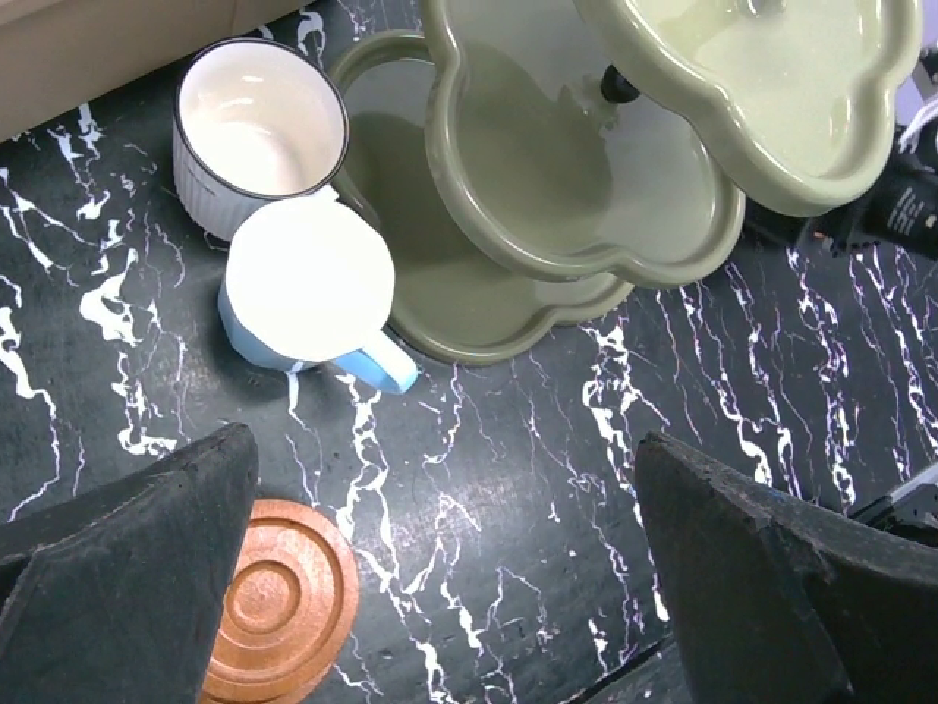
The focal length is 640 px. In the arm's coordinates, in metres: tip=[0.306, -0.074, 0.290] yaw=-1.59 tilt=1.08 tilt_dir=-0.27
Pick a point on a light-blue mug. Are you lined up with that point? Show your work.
Light-blue mug: at (307, 292)
Going straight down, the gripper lands at: (258, 443)
Error right in the image ≈ 0.002 m
Error up in the image ≈ 0.072 m
Image right, in the arm's axes = (cos(yaw), sin(yaw)) = (cos(-1.59), sin(-1.59)) = (-0.019, -1.000)
Image up, in the arm's axes = (-sin(yaw), cos(yaw)) = (1.000, -0.019)
Move = error right × image right + error up × image up = 0.002 × (-0.019, -1.000) + 0.072 × (1.000, -0.019) = (0.072, -0.003) m
Goal = tip + move = (0.306, -0.074) + (0.072, -0.003) = (0.378, -0.077) m
Length of the move = √(0.072² + (-0.003)²) = 0.072 m
Lined up (within 0.02 m)? 0.072 ≥ 0.02, so no
